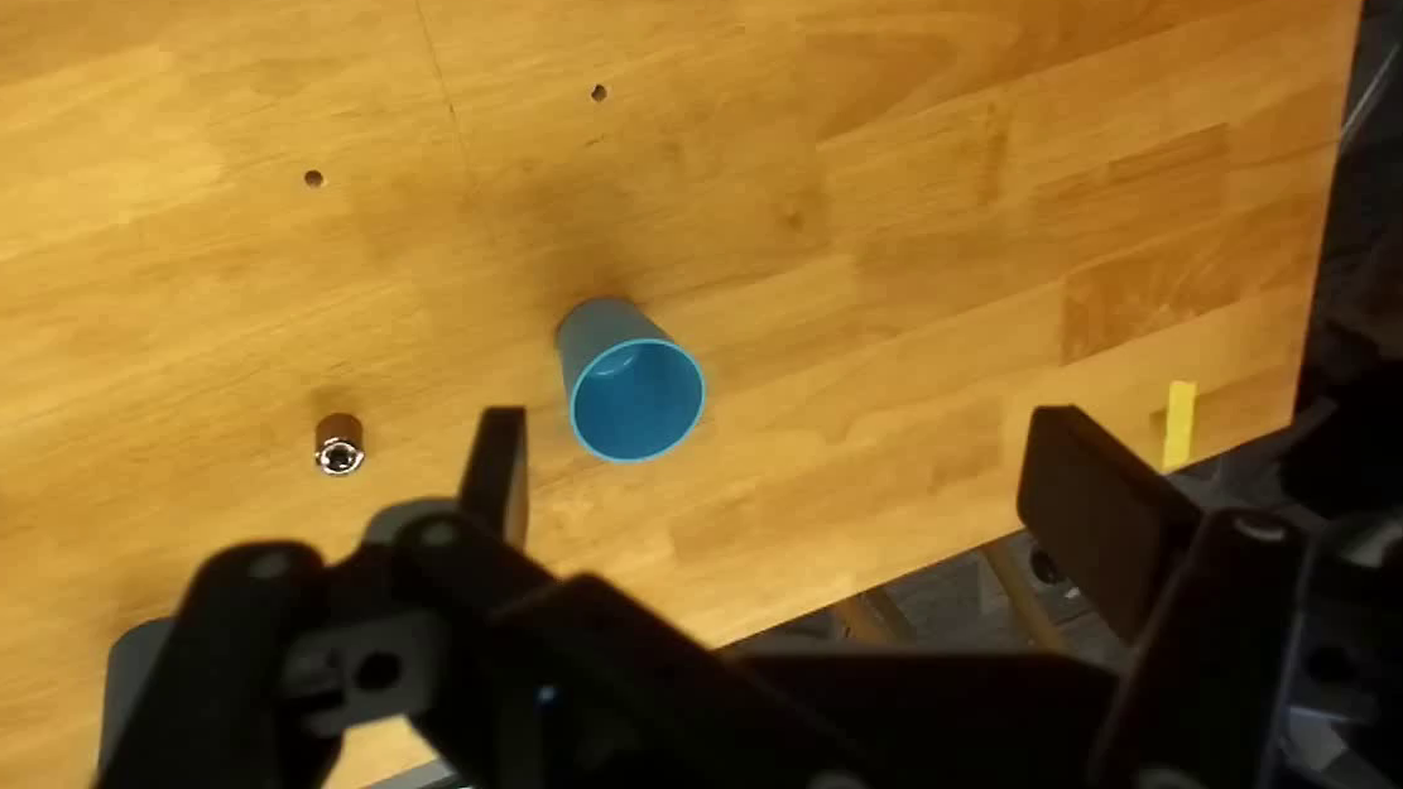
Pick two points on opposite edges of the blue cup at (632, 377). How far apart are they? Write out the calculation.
True size ≈ 9.5 cm
Edges: (620, 300), (646, 459)
Size in pixels = sqrt((646 - 620)^2 + (459 - 300)^2) = 161 px
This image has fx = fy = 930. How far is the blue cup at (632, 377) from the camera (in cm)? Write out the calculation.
Depth = focal length * true size / size in pixels = 930 * 9.5 / 161 = 54.9 cm
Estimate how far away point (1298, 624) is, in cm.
9.3
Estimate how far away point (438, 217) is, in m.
0.518
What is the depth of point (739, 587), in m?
0.703
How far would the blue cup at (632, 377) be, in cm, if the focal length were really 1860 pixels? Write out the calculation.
Depth = focal length * true size / size in pixels = 1860 * 9.5 / 161 = 109.8 cm
